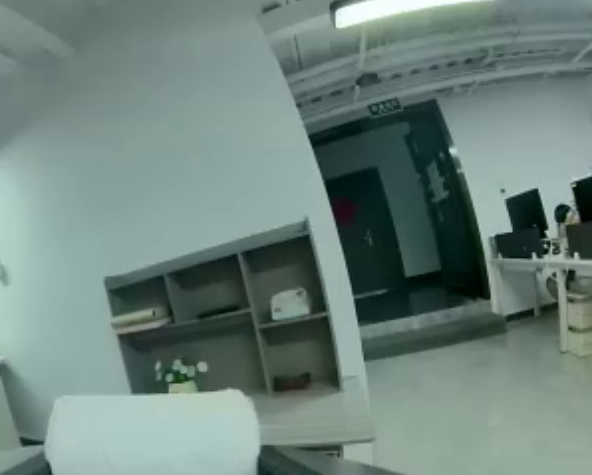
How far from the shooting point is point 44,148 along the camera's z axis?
123.2 centimetres

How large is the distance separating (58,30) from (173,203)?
1321 millimetres

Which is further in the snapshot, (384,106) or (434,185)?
(434,185)

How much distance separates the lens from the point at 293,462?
0.07m

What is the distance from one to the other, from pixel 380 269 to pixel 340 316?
11.399ft

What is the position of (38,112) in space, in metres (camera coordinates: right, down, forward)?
(-1.354, -0.810, 1.253)

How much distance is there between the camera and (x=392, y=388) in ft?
8.05

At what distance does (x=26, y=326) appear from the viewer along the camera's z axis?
1167mm

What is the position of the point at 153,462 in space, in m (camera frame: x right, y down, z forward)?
(-0.033, 0.060, 0.059)

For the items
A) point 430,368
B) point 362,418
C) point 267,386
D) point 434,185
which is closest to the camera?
point 362,418

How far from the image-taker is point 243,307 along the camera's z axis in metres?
1.12

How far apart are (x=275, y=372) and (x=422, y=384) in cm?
188.6

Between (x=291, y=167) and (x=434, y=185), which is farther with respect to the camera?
(x=434, y=185)

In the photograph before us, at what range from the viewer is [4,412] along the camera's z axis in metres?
0.93

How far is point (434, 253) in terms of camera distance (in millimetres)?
4332

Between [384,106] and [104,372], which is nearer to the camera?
[104,372]

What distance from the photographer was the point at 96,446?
2.13 inches

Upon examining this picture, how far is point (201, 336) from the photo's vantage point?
44.26 inches

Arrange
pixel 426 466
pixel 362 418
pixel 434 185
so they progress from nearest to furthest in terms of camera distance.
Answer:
pixel 362 418 → pixel 426 466 → pixel 434 185

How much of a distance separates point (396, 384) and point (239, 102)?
2.48 m

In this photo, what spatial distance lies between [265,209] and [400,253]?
358.2cm

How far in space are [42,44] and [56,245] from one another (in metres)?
1.11

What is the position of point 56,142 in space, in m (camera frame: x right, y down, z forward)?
(-1.188, -0.577, 1.230)
